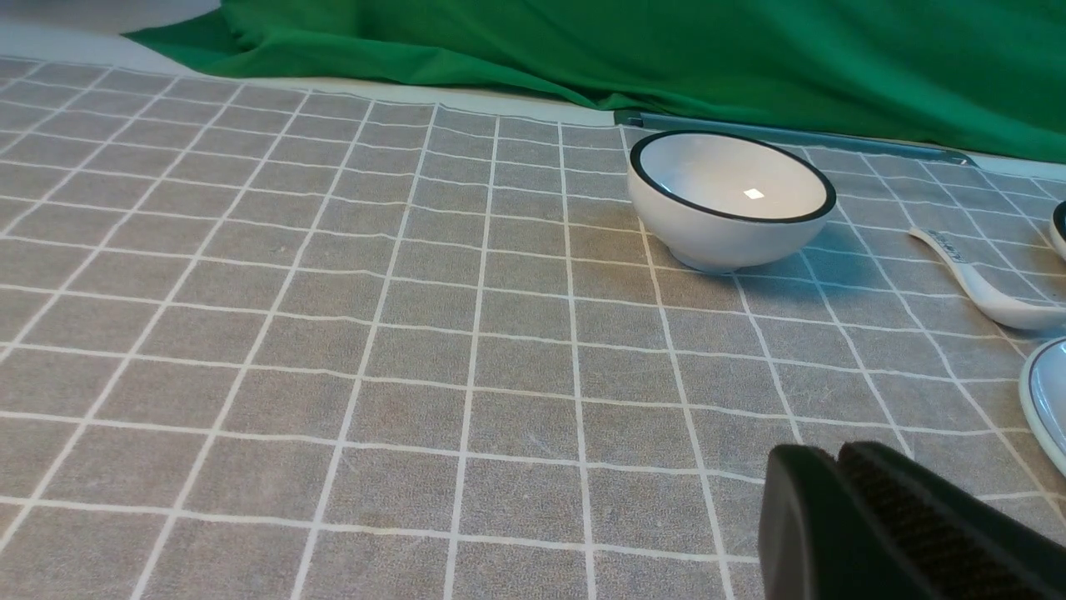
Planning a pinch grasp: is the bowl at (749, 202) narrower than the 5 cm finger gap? Nope
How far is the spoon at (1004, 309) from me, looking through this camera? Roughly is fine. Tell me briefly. It's 42 cm away.
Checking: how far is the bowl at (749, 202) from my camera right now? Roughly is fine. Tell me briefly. The bowl at (749, 202) sits about 45 cm away.
